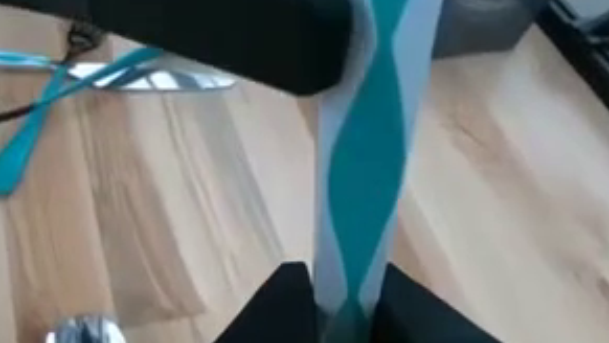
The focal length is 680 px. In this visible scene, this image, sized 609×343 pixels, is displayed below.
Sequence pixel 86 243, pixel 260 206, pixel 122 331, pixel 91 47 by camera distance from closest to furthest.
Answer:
pixel 122 331, pixel 86 243, pixel 260 206, pixel 91 47

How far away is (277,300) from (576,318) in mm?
314

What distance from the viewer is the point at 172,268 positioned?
1.070ft

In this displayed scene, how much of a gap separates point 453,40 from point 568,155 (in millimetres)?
109

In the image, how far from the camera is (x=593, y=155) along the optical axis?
1.481 ft

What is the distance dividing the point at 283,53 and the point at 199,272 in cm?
27.2

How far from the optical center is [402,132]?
74mm

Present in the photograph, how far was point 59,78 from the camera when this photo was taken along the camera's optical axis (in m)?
0.39

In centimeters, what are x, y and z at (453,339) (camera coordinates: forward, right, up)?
(7.8, 1.7, -1.9)

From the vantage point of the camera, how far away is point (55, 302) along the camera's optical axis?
0.30m

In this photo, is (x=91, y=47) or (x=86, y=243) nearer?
(x=86, y=243)

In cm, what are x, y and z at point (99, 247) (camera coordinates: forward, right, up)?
(32.5, -10.0, -3.7)

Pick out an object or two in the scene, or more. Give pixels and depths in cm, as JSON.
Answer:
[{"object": "teal handle", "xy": [340, 268], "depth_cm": 8.5}]

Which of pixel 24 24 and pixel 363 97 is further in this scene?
pixel 24 24

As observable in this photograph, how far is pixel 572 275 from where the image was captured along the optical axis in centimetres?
38.0

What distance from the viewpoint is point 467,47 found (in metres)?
0.49

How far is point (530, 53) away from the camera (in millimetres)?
516

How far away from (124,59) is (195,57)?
1.117 ft
